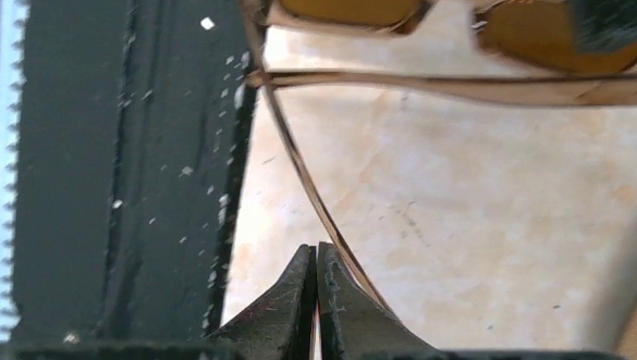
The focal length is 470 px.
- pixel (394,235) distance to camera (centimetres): 27
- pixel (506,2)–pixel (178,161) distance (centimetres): 18
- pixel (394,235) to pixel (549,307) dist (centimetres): 10
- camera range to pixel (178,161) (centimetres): 26
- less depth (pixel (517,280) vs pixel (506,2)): pixel (506,2)
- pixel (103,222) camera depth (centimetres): 26
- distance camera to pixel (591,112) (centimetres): 25
